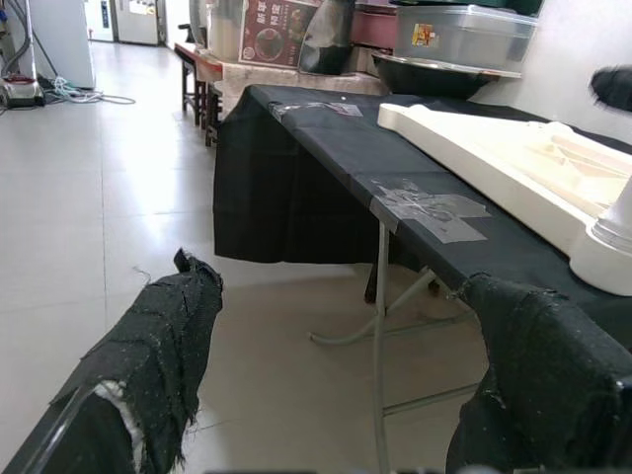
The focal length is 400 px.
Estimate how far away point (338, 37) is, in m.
1.34
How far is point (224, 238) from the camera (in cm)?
119.3
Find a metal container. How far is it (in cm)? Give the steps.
Location: (477, 37)
Endpoints: (398, 25), (527, 44)
Span in the image = √((527 − 398)² + (44 − 25)²) = 130 px
Real span ≈ 38.1 cm
Depth = focal length × real span ÷ span in the image = 400 × 38.1 ÷ 130 = 117.2 cm
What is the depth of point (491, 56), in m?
1.14
